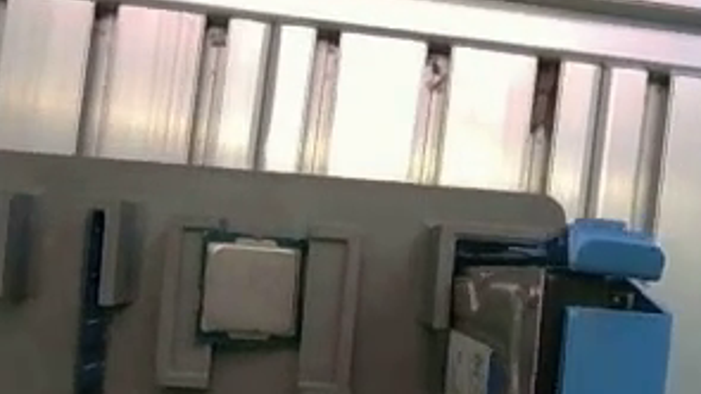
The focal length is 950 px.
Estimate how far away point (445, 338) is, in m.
0.316
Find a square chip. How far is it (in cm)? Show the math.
Position in the image: (245, 288)
Endpoints: (201, 285), (299, 292)
Size in the image = √((299 − 201)² + (292 − 285)²) = 98 px
Real size ≈ 3.2 cm
Depth = focal length × real size / size in the image = 950 × 3.2 / 98 = 31.0 cm
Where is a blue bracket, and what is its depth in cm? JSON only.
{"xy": [609, 357], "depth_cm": 17.7}
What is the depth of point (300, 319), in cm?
32.2
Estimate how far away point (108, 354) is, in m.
0.325
